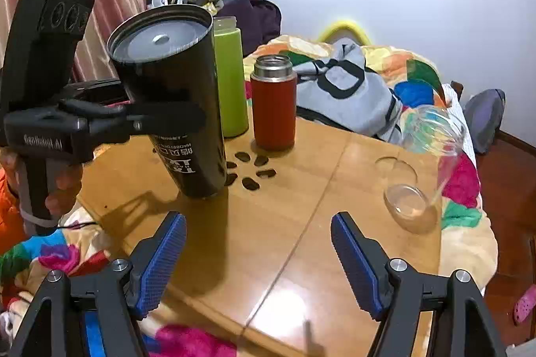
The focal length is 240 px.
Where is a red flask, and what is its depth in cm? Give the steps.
Location: (274, 100)
Opposite edges: (252, 103), (295, 103)
Size in pixels = 295 - 252 = 43 px
Actual size ≈ 5.8 cm
Distance from the camera = focal length · actual size / size in pixels = 240 · 5.8 / 43 = 32.4 cm
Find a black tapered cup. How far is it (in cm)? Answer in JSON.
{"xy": [173, 98], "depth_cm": 13.3}
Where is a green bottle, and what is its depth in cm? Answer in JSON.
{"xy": [230, 75], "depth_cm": 32.5}
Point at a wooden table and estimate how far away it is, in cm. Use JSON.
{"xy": [301, 228], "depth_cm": 24.7}
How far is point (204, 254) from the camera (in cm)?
22.7
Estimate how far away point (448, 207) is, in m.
0.370
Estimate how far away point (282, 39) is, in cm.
97.5
